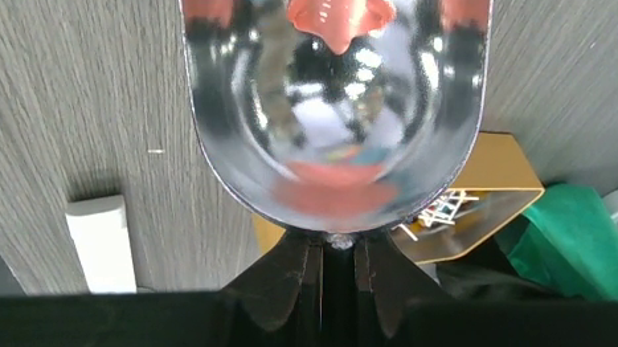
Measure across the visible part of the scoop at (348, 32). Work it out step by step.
Real size ≈ 6.2 cm
Endpoints: (184, 32), (488, 32)
Apparent size = 488 − 184 = 304 px
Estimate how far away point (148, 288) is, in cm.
42.2
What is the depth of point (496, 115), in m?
0.376
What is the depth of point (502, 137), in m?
0.396
